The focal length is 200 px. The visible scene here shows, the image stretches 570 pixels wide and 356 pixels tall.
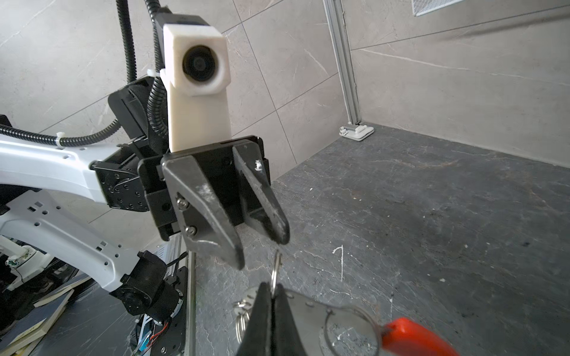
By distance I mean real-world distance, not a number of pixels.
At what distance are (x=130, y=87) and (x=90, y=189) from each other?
0.14 meters

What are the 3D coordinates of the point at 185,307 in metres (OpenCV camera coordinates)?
(-0.193, 0.270, 0.447)

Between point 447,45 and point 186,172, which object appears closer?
point 186,172

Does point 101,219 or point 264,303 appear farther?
point 101,219

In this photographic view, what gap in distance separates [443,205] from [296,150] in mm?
491

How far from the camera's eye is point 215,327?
1.266ft

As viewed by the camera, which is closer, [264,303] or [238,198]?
[264,303]

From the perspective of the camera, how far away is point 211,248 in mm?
132

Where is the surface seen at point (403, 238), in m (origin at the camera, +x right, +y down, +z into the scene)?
(0.237, 0.102, 0.360)

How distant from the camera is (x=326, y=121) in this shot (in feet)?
2.56

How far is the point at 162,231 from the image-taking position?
16.6 centimetres

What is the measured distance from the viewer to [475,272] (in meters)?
0.28

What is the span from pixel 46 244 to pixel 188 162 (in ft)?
1.19

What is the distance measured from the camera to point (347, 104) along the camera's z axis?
0.77m

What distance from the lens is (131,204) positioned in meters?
0.24

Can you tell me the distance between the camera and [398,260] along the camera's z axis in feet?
1.10

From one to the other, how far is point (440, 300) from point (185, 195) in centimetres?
35.6
